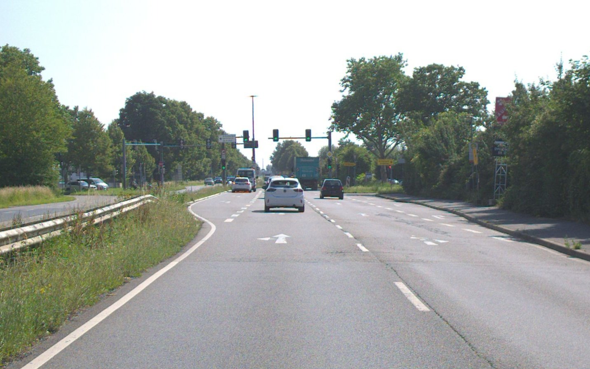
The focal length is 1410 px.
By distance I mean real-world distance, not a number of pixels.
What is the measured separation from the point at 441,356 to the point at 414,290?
6910 millimetres

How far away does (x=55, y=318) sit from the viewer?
13.2 metres

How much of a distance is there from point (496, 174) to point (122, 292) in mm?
59697

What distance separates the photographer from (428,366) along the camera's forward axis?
11559mm

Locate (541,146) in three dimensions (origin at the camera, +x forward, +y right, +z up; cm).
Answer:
(5504, 961, 146)

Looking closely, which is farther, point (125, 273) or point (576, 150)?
point (576, 150)

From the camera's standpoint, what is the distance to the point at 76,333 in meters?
13.8

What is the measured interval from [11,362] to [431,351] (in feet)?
12.3

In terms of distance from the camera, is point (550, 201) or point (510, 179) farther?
point (510, 179)

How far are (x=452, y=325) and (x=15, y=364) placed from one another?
528 centimetres

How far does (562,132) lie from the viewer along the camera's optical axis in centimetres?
4912

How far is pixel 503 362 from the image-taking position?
11844 millimetres

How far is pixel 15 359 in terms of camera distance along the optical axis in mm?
11173

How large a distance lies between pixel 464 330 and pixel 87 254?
830 centimetres

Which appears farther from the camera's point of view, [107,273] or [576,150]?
[576,150]

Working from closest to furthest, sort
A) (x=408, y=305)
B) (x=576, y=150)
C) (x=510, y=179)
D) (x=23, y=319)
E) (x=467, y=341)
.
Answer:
1. (x=23, y=319)
2. (x=467, y=341)
3. (x=408, y=305)
4. (x=576, y=150)
5. (x=510, y=179)

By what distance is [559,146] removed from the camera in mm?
49523

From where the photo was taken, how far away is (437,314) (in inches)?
627

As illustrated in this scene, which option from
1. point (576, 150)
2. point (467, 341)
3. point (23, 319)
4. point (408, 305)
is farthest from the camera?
point (576, 150)

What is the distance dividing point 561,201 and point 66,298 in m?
37.1

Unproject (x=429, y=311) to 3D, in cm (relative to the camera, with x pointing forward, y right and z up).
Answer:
(1637, 156, -146)

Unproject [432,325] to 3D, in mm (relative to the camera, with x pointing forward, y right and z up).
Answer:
(14706, 1435, -1460)

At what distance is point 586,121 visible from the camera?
4131cm
